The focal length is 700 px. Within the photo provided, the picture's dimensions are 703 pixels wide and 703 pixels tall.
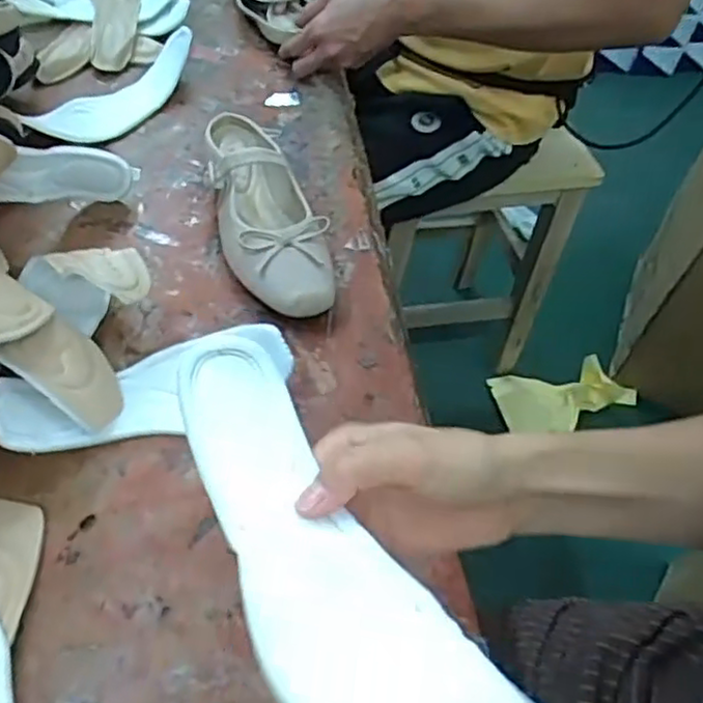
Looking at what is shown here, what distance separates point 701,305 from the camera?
3.629ft

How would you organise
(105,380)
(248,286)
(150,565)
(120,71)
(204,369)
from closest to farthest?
(204,369) → (150,565) → (105,380) → (248,286) → (120,71)

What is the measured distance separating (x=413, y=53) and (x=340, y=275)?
41.9 cm

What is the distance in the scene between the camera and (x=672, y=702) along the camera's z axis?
1.521ft

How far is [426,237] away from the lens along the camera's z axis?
1376mm

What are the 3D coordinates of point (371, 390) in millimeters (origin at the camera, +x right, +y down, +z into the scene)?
(12, 27, 545)

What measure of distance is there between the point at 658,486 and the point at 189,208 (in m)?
0.445

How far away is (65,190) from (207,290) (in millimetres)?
159

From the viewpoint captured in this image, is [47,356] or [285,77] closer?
[47,356]

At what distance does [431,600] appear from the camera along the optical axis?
0.986 ft

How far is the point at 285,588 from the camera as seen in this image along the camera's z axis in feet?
0.935

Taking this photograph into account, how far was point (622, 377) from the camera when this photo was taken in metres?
1.408

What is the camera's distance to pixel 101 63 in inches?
29.08

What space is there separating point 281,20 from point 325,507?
664 millimetres

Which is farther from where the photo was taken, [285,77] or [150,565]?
[285,77]

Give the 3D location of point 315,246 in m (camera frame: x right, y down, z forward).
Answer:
(-0.031, -0.088, 0.567)

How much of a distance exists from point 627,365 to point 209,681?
1.145 m

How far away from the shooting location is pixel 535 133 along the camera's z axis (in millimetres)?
889

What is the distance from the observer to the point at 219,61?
0.777 meters

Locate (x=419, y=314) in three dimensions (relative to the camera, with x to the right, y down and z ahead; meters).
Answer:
(0.112, -0.070, 1.250)

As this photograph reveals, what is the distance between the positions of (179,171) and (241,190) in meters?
0.070

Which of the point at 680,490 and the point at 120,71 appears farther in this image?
the point at 120,71

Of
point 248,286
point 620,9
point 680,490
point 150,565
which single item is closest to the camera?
point 680,490
